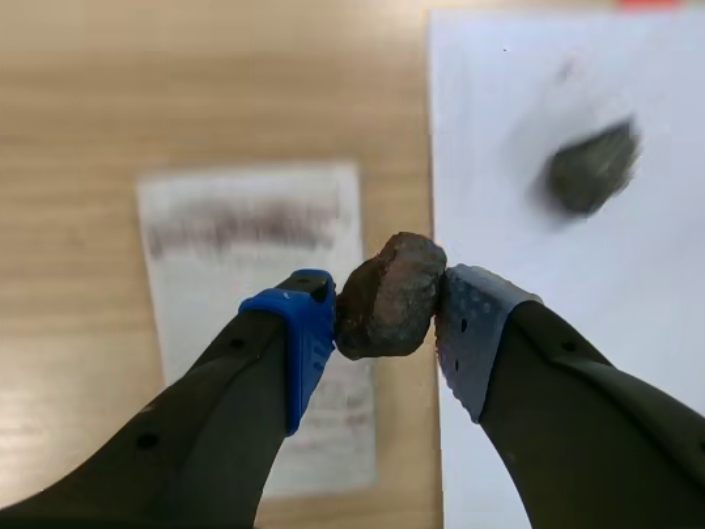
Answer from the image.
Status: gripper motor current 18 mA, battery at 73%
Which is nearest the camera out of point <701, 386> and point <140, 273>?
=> Point <140, 273>
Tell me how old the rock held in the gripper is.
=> I can't tell the rock's age from a photo.
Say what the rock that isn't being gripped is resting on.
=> a white sheet
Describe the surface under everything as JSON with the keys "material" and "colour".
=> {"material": "wood or wood-look", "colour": "light brown"}
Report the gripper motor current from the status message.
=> 18 mA
